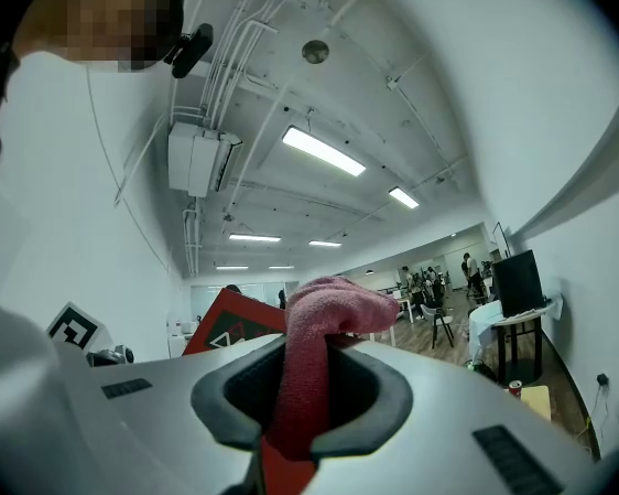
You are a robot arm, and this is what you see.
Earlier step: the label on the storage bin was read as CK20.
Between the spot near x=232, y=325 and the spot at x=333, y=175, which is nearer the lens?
The spot near x=232, y=325
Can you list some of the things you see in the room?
Cloth, gripper, ceiling lights, pipes, chair, monitor, people
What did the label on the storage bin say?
The storage bin's label said CK20.
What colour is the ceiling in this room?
The ceiling is white.
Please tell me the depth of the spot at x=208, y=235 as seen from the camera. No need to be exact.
4.6 m
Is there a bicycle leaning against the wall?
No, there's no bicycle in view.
